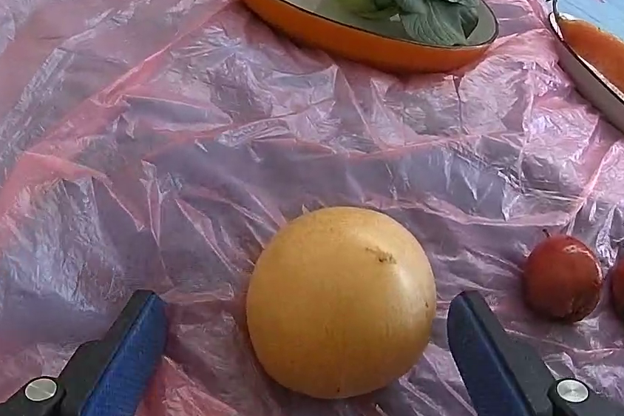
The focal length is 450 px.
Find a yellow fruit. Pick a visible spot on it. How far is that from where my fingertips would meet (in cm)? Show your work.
Where the fingertips would meet: at (301, 296), depth ≈ 13.1 cm
Yellow fruit: at (343, 287), depth ≈ 10.0 cm
Ahead = object depth − fingertip depth = 10.0 − 13.1 = -3.1 cm
Right of the fingertips ≈ 1.0 cm
Down from the fingertips ≈ -1.0 cm
Straight-line distance = √(ahead² + right² + down²) = √((-3.1)² + 1.0² + (-1.0)²) = 3.4 cm
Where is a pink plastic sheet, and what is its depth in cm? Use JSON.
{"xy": [84, 127], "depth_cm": 13.4}
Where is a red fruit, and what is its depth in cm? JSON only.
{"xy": [560, 274], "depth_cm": 13.7}
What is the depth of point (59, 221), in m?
0.11
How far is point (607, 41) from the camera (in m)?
0.26
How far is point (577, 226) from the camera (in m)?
0.17
